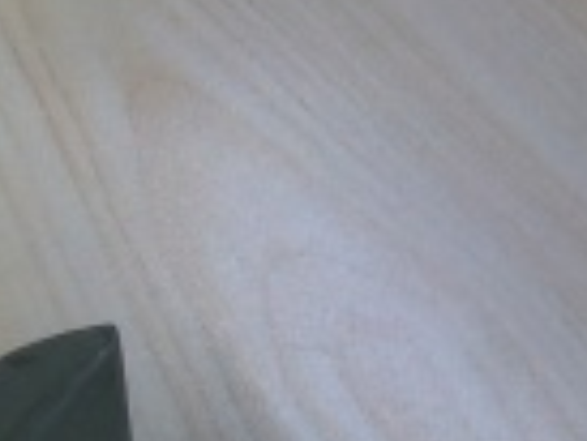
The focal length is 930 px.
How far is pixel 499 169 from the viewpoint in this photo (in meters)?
0.123

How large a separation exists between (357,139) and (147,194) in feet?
0.095

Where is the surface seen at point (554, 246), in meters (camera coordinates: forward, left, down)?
(0.116, -0.033, 0.003)

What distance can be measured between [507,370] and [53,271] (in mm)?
59

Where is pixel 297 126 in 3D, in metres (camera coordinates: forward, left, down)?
(0.132, -0.001, -0.013)

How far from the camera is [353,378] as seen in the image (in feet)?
0.357

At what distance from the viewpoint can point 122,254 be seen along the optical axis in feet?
0.405

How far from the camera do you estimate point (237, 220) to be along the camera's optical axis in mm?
124

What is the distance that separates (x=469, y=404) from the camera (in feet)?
0.344

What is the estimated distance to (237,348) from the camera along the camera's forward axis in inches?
4.46

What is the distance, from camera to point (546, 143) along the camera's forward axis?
125 mm

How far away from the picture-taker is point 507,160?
124 mm

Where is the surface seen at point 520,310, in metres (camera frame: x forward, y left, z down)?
(0.111, -0.028, 0.011)

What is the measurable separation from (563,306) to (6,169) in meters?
0.077

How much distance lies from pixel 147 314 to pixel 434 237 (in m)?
0.037

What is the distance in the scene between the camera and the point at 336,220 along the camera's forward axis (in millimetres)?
122

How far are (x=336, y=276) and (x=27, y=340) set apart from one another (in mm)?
38
